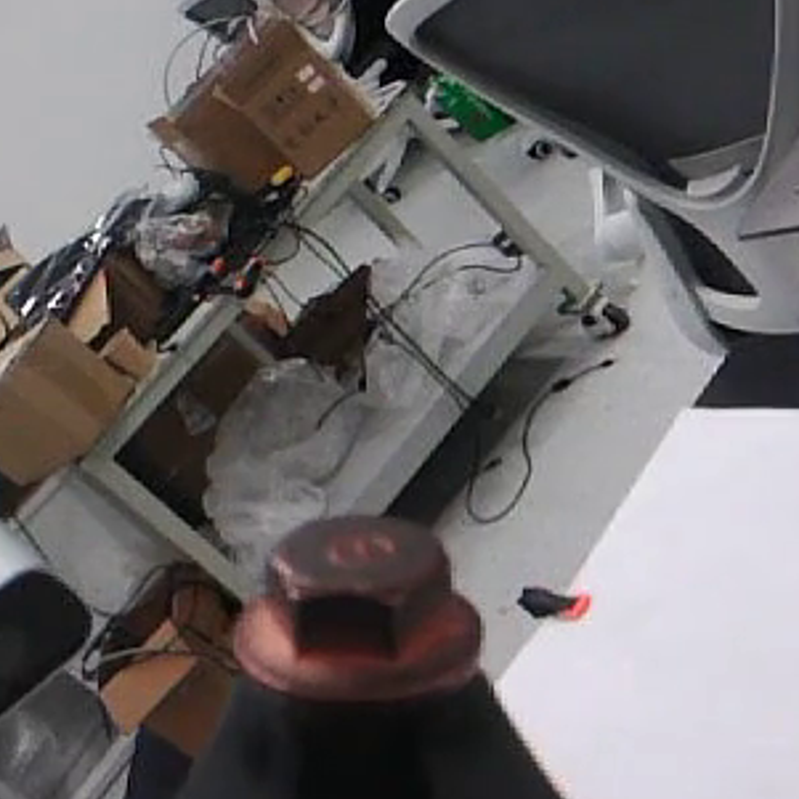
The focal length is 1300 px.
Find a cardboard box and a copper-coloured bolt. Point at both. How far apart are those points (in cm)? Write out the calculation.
Cardboard box: at (33, 410), depth ≈ 224.2 cm
Copper-coloured bolt: at (357, 619), depth ≈ 10.0 cm
Difference across the image ≈ 53.5 cm
Depth difference = 224.2 - 10.0 = 214.2 cm
Total distance = sqrt(difference across the image^2 + depth difference^2) = sqrt(53.5^2 + 214.2^2) = 220.8 cm
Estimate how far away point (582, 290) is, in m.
2.549
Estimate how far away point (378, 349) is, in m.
2.626
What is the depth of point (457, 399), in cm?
247.6
